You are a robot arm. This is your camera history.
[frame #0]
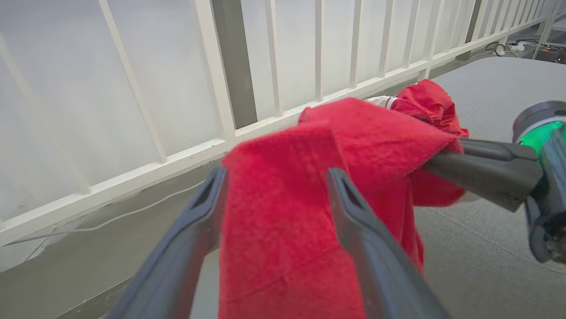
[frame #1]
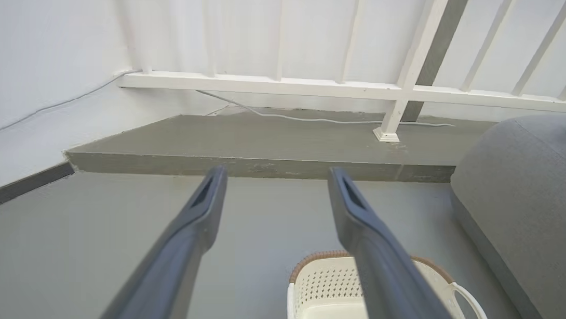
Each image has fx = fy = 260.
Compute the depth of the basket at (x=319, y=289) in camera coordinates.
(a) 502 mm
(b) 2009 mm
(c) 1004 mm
a
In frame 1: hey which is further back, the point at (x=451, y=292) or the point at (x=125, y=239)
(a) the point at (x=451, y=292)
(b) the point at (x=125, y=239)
b
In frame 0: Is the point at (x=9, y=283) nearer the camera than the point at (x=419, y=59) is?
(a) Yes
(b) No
a
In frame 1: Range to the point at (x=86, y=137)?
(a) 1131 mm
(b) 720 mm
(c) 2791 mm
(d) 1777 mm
b
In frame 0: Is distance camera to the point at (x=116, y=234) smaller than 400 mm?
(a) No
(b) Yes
a
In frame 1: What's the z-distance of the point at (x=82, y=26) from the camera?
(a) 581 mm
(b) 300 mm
a
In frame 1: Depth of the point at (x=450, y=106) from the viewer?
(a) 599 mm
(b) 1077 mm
b
